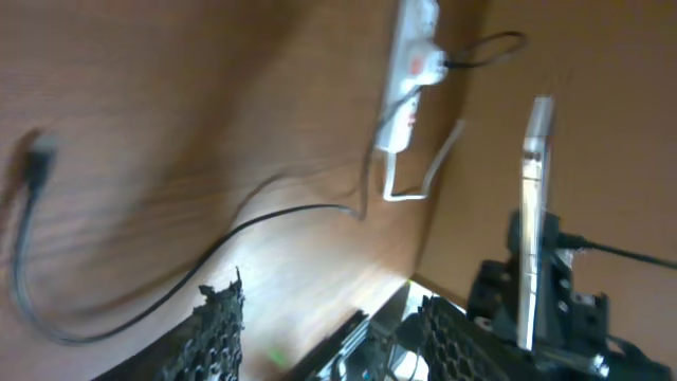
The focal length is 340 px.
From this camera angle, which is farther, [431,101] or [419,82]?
[431,101]

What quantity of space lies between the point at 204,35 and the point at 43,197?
0.142m

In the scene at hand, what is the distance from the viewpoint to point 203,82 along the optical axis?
24.9 centimetres

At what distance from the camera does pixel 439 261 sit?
3.057 ft

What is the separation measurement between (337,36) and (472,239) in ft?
2.212

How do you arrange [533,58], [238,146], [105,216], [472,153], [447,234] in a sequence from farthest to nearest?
1. [447,234]
2. [472,153]
3. [533,58]
4. [238,146]
5. [105,216]

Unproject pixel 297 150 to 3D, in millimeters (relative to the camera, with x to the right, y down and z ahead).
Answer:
(-44, -43, 363)

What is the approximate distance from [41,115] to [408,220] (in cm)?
65.6

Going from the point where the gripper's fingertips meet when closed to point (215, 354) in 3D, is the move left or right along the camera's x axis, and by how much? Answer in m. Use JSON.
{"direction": "left", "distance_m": 0.028}

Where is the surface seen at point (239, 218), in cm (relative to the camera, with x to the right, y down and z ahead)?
(-9.3, 2.6, 32.3)

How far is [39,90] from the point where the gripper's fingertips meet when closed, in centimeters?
19.3

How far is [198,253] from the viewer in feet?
0.965

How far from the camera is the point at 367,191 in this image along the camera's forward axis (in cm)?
53.4

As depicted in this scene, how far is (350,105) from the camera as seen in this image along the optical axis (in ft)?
1.372

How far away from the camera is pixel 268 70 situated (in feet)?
0.972

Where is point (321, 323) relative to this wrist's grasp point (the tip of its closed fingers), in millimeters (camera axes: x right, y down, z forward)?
(-28, 176, 450)

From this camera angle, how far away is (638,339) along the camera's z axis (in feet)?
2.271

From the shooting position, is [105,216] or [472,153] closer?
[105,216]

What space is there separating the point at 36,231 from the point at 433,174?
71.5 centimetres

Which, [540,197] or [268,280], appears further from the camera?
[268,280]

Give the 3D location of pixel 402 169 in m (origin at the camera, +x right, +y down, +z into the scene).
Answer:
(0.115, -0.039, 0.624)

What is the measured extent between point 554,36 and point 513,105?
0.153m

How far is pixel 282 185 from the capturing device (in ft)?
1.183

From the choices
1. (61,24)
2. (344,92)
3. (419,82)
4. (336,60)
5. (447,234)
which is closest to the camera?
(61,24)

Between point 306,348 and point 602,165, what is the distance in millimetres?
669

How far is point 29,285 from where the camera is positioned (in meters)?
0.198

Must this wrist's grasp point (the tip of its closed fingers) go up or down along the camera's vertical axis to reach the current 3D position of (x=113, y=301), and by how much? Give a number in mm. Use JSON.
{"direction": "down", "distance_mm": 45}
